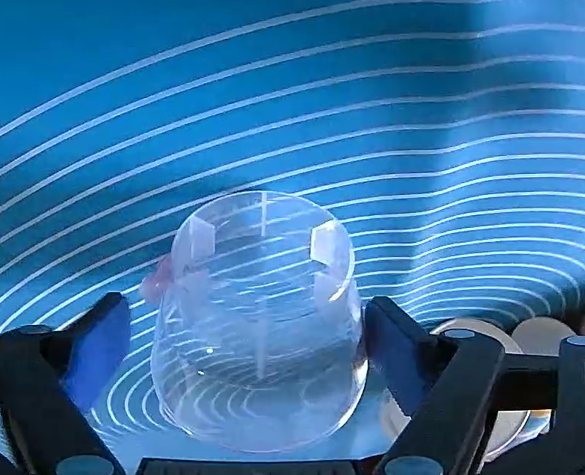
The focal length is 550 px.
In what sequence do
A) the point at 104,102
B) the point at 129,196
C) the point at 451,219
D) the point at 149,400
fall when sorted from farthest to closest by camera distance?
the point at 149,400 > the point at 451,219 > the point at 129,196 > the point at 104,102

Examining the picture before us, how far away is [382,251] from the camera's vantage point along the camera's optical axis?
17.7 cm

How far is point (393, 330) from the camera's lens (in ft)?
0.374

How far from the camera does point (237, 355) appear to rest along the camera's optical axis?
116mm

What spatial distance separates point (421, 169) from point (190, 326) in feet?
0.240

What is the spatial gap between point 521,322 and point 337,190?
0.183 meters

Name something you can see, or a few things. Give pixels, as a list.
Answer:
- clear plastic cup (261, 320)

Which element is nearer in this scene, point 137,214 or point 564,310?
point 137,214

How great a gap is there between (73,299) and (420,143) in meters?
0.116

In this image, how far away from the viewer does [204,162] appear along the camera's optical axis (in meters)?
0.128

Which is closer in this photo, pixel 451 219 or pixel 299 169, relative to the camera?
pixel 299 169

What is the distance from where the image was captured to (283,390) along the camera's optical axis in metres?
0.119

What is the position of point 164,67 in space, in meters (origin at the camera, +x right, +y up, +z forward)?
(-0.025, 0.033, 0.103)

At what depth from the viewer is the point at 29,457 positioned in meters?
0.060

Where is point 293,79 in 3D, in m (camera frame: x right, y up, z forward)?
(0.001, 0.033, 0.113)

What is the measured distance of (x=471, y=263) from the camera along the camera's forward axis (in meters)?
0.202

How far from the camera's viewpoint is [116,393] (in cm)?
26.0

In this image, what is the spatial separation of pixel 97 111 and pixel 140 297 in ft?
0.259
